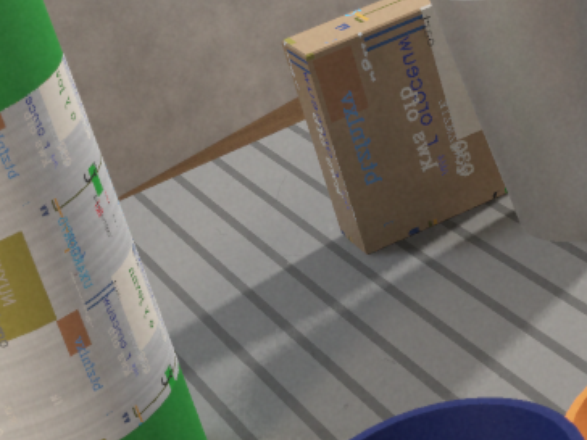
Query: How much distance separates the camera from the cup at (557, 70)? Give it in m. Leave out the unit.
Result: 0.64
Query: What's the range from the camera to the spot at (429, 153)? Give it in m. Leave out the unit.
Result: 0.72
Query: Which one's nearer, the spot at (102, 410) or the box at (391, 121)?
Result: spot at (102, 410)
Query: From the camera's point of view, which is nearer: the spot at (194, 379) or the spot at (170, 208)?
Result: spot at (194, 379)
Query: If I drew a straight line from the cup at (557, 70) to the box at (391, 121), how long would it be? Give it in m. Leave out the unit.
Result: 0.09
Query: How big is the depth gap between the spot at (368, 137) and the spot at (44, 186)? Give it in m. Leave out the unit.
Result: 0.17
